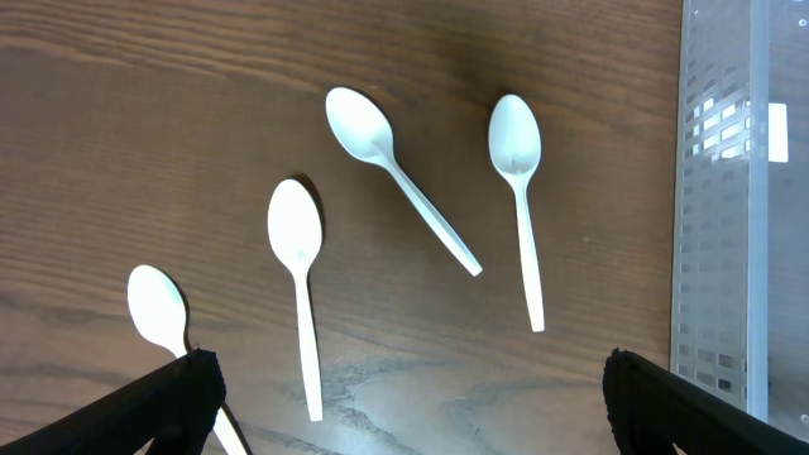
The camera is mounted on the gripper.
[request] how far is the white utensil handle at pixel (436, 223) off the gripper centerline, left or right in cm?
[reply] right 2.1
[request] Report fingertip-to-spoon at pixel (358, 121) range. Report lengths in cm. Leave out the unit.
[reply] 23.6
[request] Give me the depth of the white utensil handle at pixel (436, 223). Report lengths in cm. Leave out the unit.
[reply] 29.9
